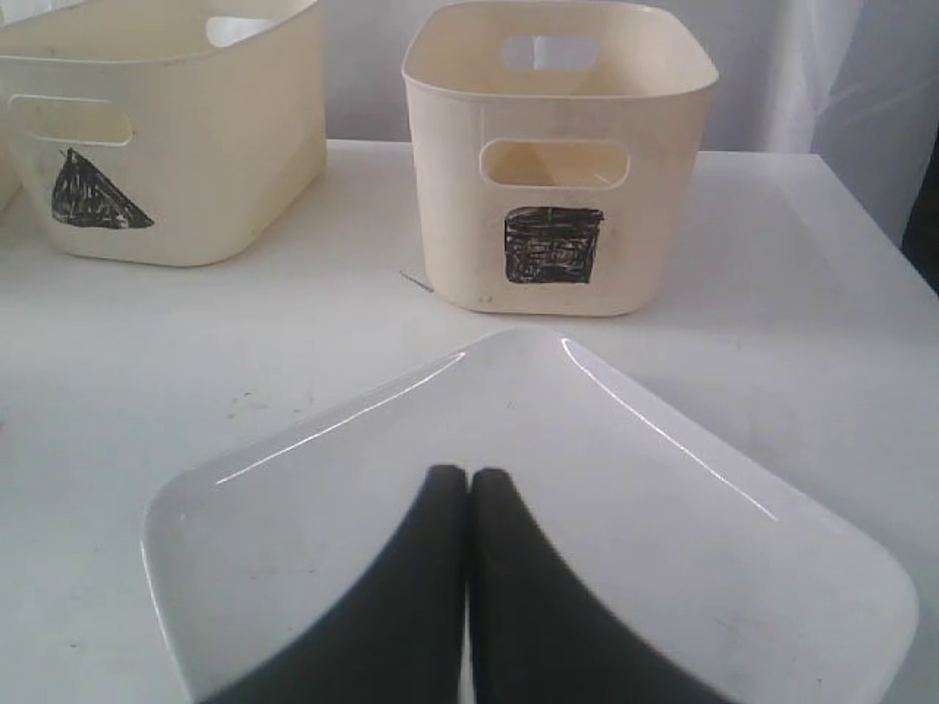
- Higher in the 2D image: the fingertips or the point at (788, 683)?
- the fingertips
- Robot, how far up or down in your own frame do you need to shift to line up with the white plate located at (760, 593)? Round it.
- down: 14cm
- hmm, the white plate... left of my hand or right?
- right
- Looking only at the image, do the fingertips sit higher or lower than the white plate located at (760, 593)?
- higher
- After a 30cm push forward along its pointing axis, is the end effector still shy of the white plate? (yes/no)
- no
